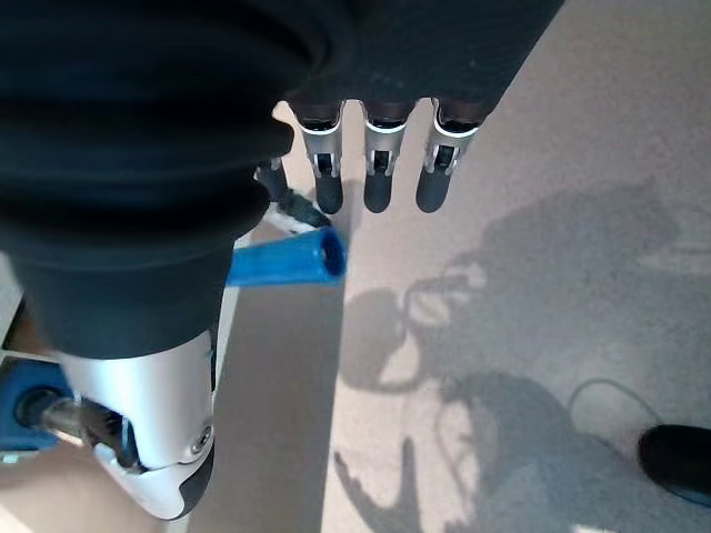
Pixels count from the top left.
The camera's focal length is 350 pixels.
Query: Compute the depth of the spot at (578, 438) in camera coordinates.
[a] 0.382 metres
[b] 0.773 metres
Result: a
Query: how far is the spot at (512, 74) from the spot at (698, 194) in real life
[a] 0.684 metres
[b] 0.453 metres
Result: b
Query: From where this photo was taken, how far away is the spot at (86, 331)?
[a] 0.195 metres
[b] 0.102 metres
Result: b
Query: Distance of the spot at (512, 74) from the lens?
[a] 0.090 metres
[b] 0.049 metres
Result: a
Query: Find out if the spot at (698, 194) is farther than 0.2 metres from the camera
[a] Yes
[b] No
Result: a
Query: does the spot at (419, 429) sit closer to the lens than the spot at (402, 37) does
[a] Yes
[b] No
Result: b
Query: Tell me the distance from the viewpoint to the spot at (407, 252).
[a] 0.517 metres
[b] 1.030 metres
Result: a
